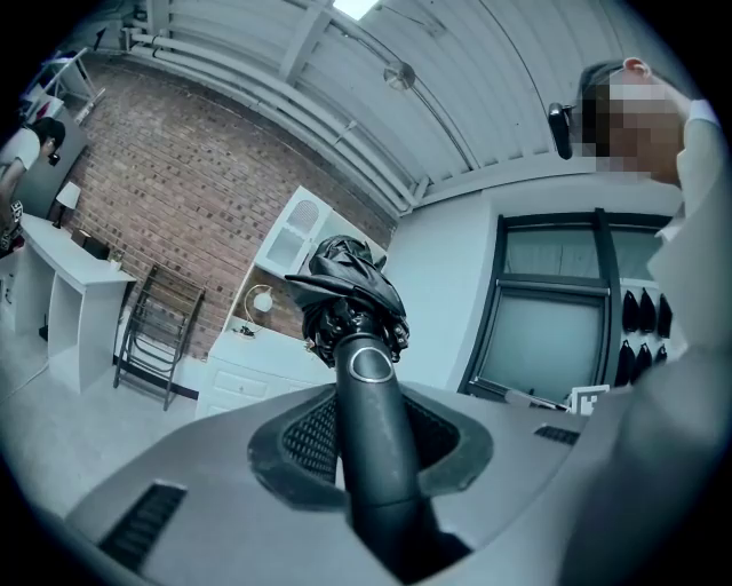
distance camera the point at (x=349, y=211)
about 1.76 metres

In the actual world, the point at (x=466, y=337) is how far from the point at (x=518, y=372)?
about 0.48 metres

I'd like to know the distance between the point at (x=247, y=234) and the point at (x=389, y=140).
about 1.67 metres

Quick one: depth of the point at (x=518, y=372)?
about 0.90 metres

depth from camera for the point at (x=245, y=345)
about 0.97 metres

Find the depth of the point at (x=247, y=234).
about 1.23 metres

